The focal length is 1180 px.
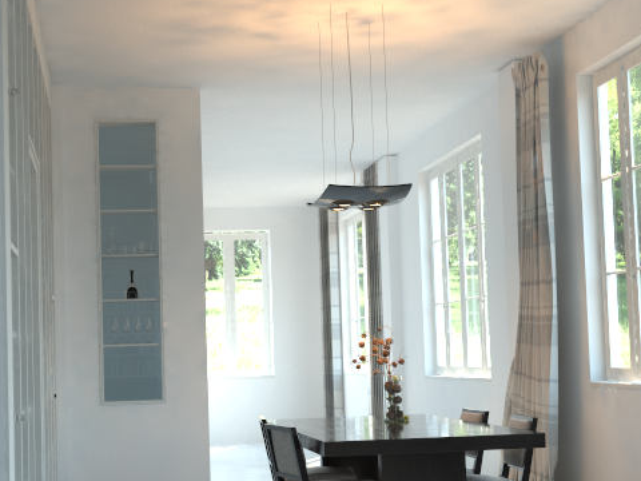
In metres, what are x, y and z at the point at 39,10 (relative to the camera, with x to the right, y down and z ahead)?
(-1.67, -1.36, 7.00)

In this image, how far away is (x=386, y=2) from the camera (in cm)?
714

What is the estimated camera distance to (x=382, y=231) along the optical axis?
500 inches

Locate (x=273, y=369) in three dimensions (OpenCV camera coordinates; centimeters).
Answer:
(-66, 179, 1634)

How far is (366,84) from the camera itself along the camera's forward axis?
30.5 feet

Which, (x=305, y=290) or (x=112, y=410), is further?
(x=305, y=290)

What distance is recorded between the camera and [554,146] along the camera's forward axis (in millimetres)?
8219

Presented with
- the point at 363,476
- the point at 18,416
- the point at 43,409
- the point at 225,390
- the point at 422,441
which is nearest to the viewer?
the point at 18,416

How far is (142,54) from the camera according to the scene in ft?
26.5

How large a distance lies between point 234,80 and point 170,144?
70cm

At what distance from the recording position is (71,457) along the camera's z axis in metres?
8.71

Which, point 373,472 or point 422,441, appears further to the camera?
point 373,472

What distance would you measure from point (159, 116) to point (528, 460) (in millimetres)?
4259

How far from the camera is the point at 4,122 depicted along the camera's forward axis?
14.4ft

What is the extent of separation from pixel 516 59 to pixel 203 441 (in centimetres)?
365

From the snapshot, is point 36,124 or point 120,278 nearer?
point 36,124

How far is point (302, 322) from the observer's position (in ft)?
53.7

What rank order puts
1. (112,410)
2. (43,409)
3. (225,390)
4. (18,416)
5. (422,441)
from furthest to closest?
(225,390) > (112,410) > (43,409) > (422,441) > (18,416)

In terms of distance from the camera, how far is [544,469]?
7.87 m

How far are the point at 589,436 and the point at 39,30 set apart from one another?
4308mm

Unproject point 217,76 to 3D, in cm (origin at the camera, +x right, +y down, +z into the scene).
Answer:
(-77, -121, 882)

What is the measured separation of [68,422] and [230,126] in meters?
3.27

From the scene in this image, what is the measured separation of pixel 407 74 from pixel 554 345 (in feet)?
8.03
